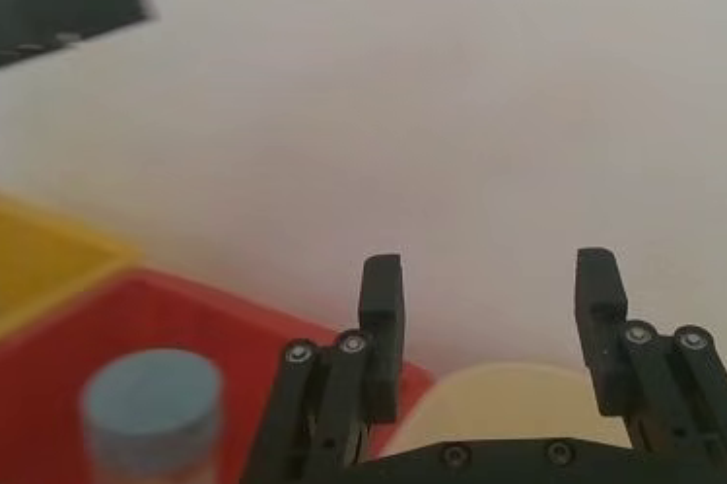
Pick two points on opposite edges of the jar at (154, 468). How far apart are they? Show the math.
Physical size ≈ 4.5 cm
Edges: (92, 468), (216, 468)
Size in the image = 216 - 92 = 124 px
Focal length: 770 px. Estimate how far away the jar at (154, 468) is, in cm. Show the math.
Depth = focal length * physical size / size in the image = 770 * 4.5 / 124 = 27.9 cm
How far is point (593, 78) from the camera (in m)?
0.321
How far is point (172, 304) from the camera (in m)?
0.378
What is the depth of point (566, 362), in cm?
36.4
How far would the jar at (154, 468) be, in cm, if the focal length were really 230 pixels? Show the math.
Depth = focal length * physical size / size in the image = 230 * 4.5 / 124 = 8.3 cm
